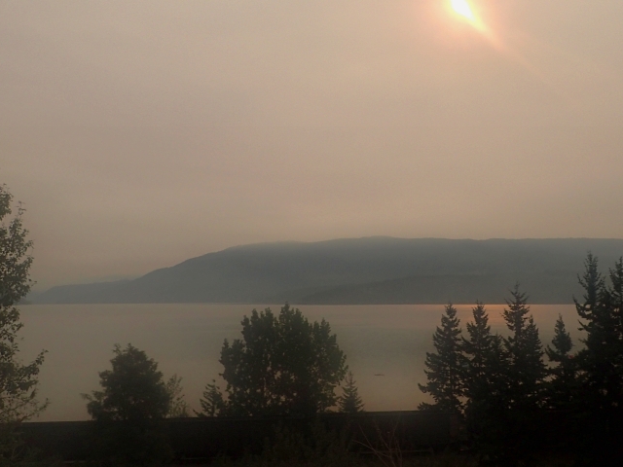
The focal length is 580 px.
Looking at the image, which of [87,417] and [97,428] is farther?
[87,417]

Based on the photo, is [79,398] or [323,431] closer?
[323,431]

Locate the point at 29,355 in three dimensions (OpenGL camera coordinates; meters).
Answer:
(-33.19, -14.55, -73.58)

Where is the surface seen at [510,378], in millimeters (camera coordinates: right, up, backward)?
(7169, -5251, -20207)

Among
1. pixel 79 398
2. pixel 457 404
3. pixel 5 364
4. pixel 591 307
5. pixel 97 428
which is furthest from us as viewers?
pixel 79 398

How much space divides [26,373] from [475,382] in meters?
14.2

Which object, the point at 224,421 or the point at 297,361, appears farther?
the point at 297,361

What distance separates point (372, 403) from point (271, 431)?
28.9 metres

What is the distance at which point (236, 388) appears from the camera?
1989 inches

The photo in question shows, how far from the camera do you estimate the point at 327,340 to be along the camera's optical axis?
5154cm

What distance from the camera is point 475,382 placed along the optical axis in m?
20.7

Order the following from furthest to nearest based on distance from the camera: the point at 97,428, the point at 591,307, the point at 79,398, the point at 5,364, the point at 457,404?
the point at 79,398, the point at 457,404, the point at 97,428, the point at 591,307, the point at 5,364

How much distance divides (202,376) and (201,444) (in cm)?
4457

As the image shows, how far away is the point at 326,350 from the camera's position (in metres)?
50.9

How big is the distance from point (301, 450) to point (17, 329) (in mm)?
9455

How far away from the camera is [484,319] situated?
155 feet

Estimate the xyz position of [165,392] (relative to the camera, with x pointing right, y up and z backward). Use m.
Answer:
(-7.53, -8.36, -31.60)

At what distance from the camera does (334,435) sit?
60.1ft

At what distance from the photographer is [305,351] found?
163 feet

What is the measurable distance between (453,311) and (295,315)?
1524cm

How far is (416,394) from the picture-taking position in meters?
58.7

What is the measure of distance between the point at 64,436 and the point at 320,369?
25.1 metres

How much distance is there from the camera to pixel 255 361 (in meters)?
49.9
